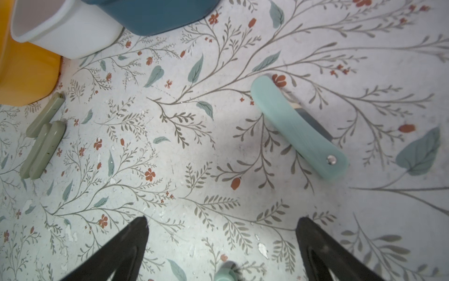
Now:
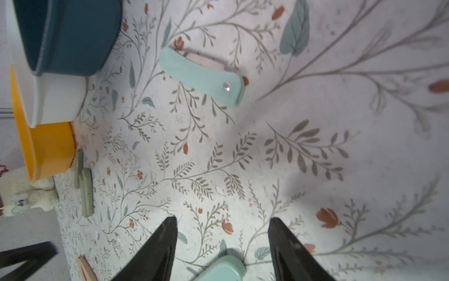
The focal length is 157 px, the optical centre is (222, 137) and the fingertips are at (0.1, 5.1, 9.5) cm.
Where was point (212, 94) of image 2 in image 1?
[309, 155]
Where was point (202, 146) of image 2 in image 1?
[260, 193]
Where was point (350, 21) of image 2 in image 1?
out of view
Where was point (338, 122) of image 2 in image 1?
[431, 257]
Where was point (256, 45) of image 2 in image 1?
[371, 139]
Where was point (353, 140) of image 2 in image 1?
out of view
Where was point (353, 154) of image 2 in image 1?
out of view
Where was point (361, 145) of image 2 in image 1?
out of view
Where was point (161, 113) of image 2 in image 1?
[219, 130]
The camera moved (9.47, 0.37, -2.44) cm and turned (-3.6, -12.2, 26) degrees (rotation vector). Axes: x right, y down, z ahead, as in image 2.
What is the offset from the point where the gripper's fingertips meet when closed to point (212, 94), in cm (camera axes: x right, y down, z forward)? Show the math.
Same point in image 1: (309, 155)
Lens distortion: small
Without the rotation = (309, 155) rotated by (3.6, 12.2, -26) degrees = (355, 93)
Parallax in x = 355 - 212 = 143 px
Pixels from centre = 355 - 222 = 133 px
Depth = (focal length * move right - pixels from centre * move ahead) / parallax = (157 * 9.47 - 133 * (-2.44)) / 143 = (1486.79 - (-324.52)) / 143 = 1811.31 / 143 = 12.7 cm
Right of the camera: about -0.8 cm
Down from the camera: about -3.2 cm
From the fingertips = (right, down, depth) - fingertips = (-0.8, -3.2, 12.7) - (0.1, 5.1, 9.5) = (-0.9, -8.3, 3.2) cm
Between the fingers? no
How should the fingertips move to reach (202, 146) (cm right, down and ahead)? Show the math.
Same point in image 1: (260, 193)
Lens distortion: small
Without the rotation = (260, 193) rotated by (3.6, 12.2, -26) degrees = (317, 155)
Parallax in x = 317 - 202 = 115 px
Pixels from centre = 317 - 222 = 95 px
Depth = (focal length * move right - pixels from centre * move ahead) / parallax = (157 * 9.47 - 95 * (-2.44)) / 115 = (1486.79 - (-231.8)) / 115 = 1718.59 / 115 = 14.9 cm
Right of the camera = (x - centre x) * depth / focal length = (202 - 222) * 14.9 / 157 = -1.9 cm
Down from the camera = (y - centre y) * depth / focal length = (146 - 137) * 14.9 / 157 = 0.9 cm
From the fingertips = (right, down, depth) - fingertips = (-1.9, 0.9, 14.9) - (0.1, 5.1, 9.5) = (-2.0, -4.2, 5.4) cm
Between the fingers? no
